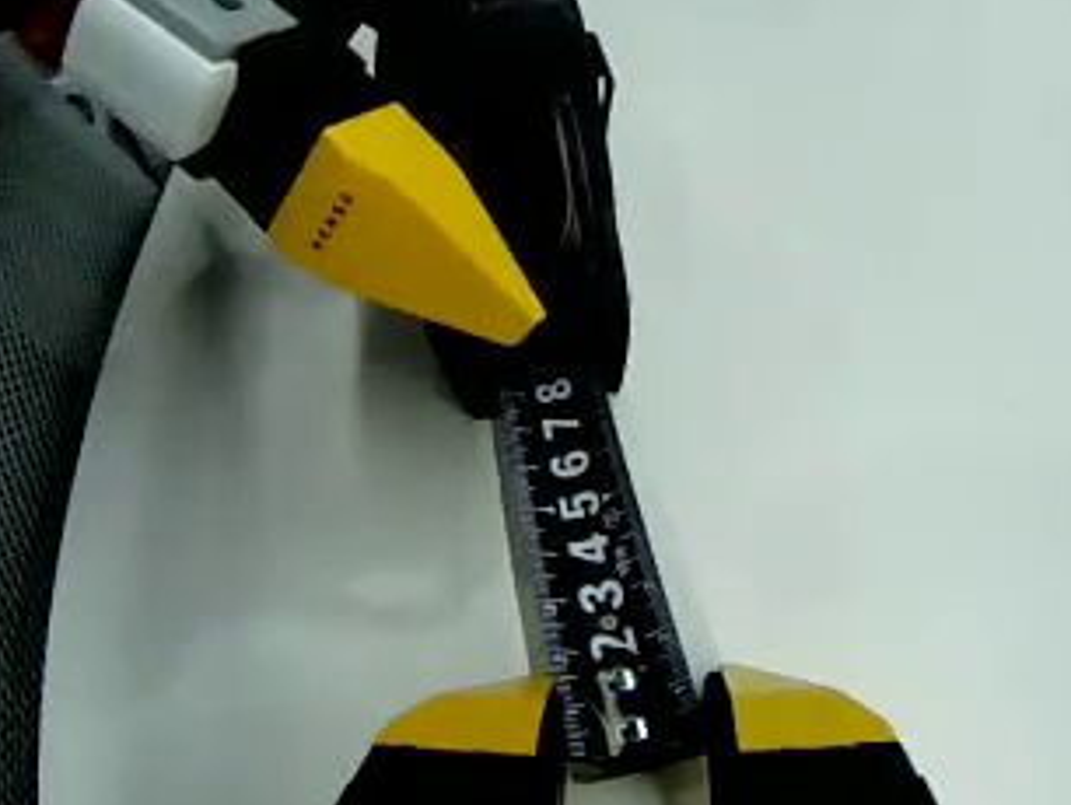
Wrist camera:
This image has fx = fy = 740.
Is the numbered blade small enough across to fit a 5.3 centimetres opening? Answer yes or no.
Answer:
yes
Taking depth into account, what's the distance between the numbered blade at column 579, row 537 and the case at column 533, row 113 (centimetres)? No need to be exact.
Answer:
approx 8 centimetres
